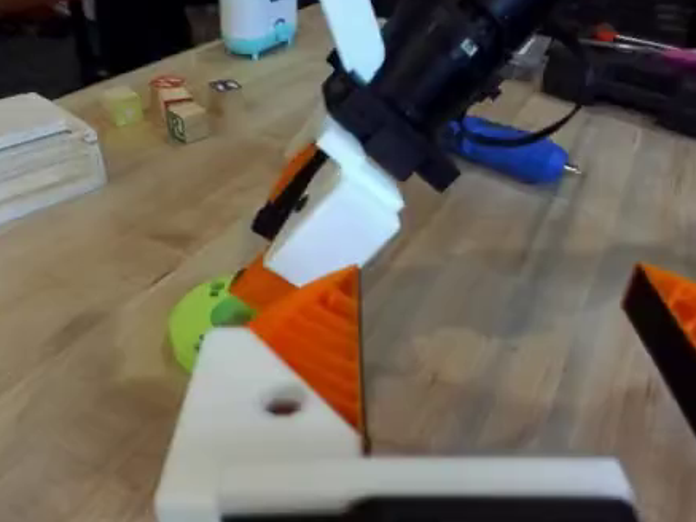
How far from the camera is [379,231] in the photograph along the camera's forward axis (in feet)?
0.84

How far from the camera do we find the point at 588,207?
21.76 inches

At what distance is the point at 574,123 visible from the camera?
71.0cm

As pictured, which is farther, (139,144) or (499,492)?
(139,144)

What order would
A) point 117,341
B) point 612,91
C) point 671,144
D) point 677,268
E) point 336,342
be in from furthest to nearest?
point 612,91
point 671,144
point 677,268
point 117,341
point 336,342

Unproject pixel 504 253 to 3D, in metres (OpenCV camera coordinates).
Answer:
(0.131, -0.006, 0.482)

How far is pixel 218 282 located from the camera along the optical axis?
0.40 m

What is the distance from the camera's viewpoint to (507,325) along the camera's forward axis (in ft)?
1.36

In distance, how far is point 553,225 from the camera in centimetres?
52.3

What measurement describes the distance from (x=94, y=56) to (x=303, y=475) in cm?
294.4

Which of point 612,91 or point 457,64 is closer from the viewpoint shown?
point 457,64

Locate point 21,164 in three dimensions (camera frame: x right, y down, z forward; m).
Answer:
(-0.271, -0.080, 0.487)

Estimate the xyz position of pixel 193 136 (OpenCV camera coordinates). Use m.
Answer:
(-0.158, -0.128, 0.597)

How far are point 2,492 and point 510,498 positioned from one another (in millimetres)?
301

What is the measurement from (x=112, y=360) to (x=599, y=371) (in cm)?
31.6

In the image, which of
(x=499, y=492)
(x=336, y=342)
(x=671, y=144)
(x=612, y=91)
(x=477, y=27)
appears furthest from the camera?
(x=612, y=91)

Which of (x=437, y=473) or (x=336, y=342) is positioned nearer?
(x=437, y=473)

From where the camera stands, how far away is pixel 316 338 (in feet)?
0.43

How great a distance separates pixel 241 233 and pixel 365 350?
16.2 cm

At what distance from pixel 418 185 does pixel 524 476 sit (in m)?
0.49

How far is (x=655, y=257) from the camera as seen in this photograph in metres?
0.49

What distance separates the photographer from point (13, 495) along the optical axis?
0.962ft

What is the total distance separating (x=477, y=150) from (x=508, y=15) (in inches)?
13.36
